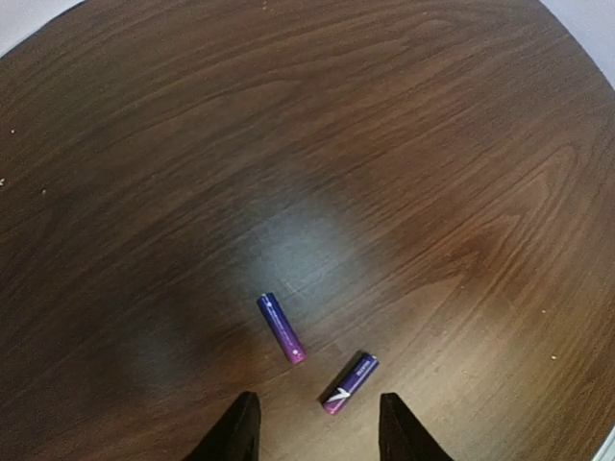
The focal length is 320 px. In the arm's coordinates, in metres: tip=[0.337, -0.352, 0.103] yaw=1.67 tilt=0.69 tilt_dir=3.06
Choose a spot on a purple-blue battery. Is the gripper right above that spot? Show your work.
Purple-blue battery: at (267, 303)
Where the gripper would land: (296, 368)
Offset right in the picture ≈ -0.018 m
Offset up in the picture ≈ 0.039 m
Picture right, in the arm's axes = (cos(yaw), sin(yaw)) = (cos(1.67), sin(1.67)) = (-0.099, 0.995)
Picture up, in the arm's axes = (-sin(yaw), cos(yaw)) = (-0.995, -0.099)
Move = offset right × picture right + offset up × picture up = -0.018 × (-0.099, 0.995) + 0.039 × (-0.995, -0.099) = (-0.037, -0.022) m
New position = tip + move = (0.337, -0.352) + (-0.037, -0.022) = (0.300, -0.374) m
Length of the move = √((-0.037)² + (-0.022)²) = 0.043 m
Lined up (within 0.02 m)? 0.043 ≥ 0.02, so no
